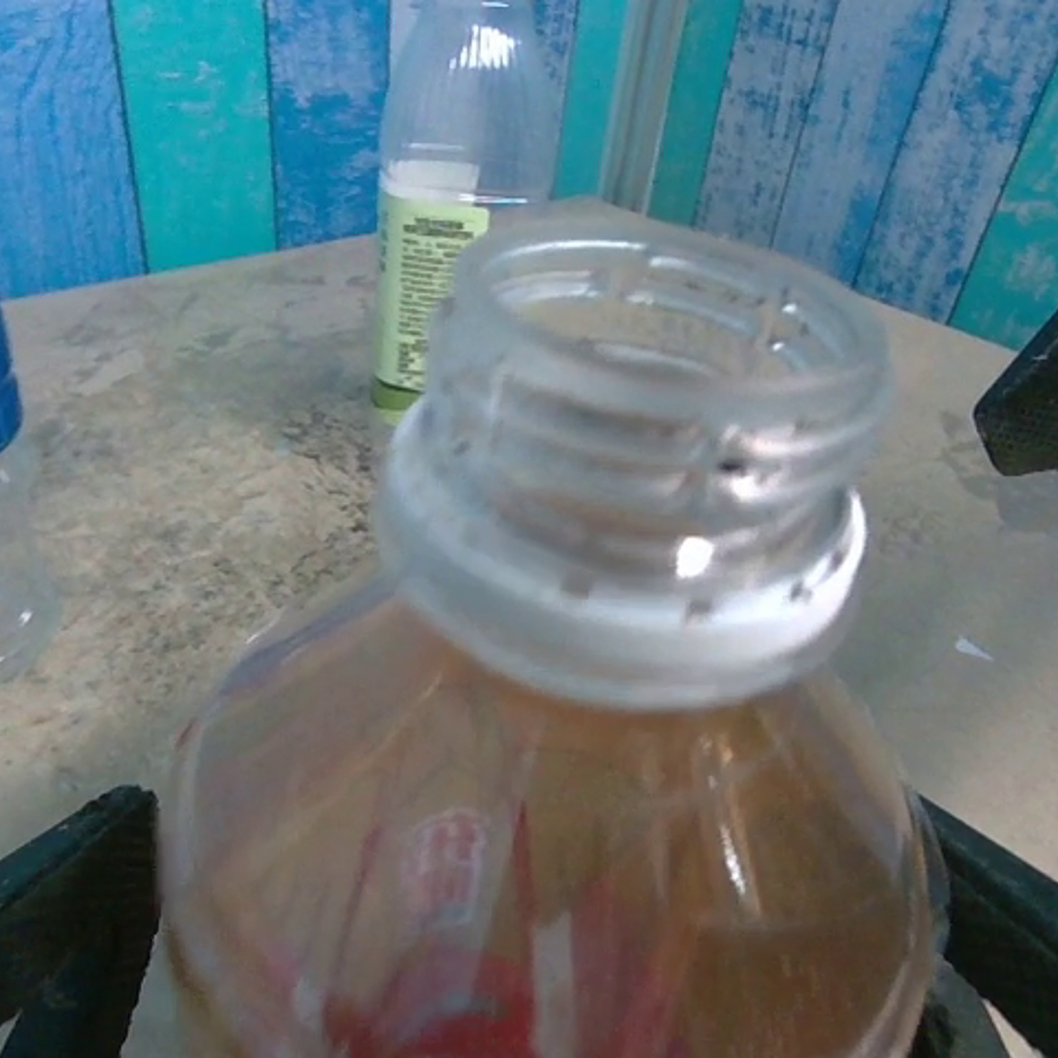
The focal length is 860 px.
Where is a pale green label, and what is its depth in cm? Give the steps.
Location: (426, 236)
Endpoints: (404, 390), (436, 203)
Span in the image = √((436 − 404)² + (390 − 203)²) = 190 px
Actual span ≈ 7.0 cm
Depth = focal length × actual span / span in the image = 860 × 7.0 / 190 = 31.7 cm
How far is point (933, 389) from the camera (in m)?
0.506
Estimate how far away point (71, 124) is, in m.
0.464
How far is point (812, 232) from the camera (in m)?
0.709
